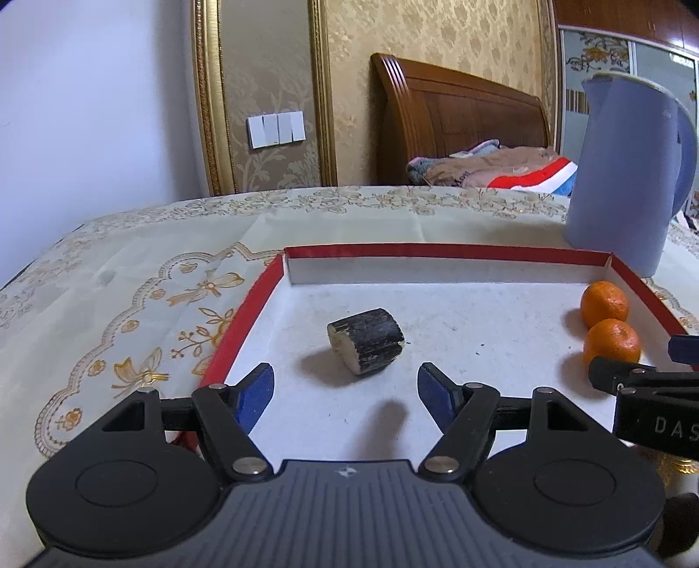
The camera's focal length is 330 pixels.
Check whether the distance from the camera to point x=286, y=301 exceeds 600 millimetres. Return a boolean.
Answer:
False
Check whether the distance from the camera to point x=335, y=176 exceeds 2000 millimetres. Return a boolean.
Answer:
False
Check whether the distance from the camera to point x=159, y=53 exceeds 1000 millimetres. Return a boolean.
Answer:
False
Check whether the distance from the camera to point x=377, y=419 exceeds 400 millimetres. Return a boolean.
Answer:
False
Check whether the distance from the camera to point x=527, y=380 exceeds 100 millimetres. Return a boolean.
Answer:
True
